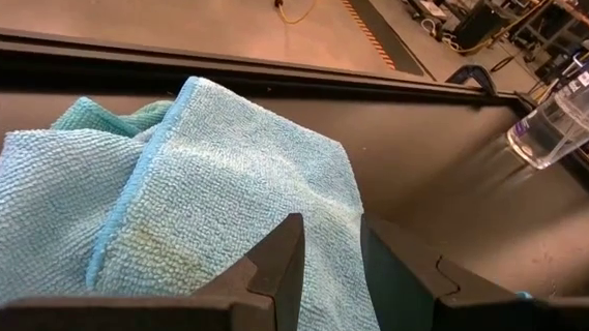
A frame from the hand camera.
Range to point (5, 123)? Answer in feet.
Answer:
0.6
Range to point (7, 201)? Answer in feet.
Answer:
0.4
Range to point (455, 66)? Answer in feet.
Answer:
11.8
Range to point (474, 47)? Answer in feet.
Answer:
13.2
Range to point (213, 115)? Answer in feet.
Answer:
0.6
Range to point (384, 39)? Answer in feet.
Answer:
10.1
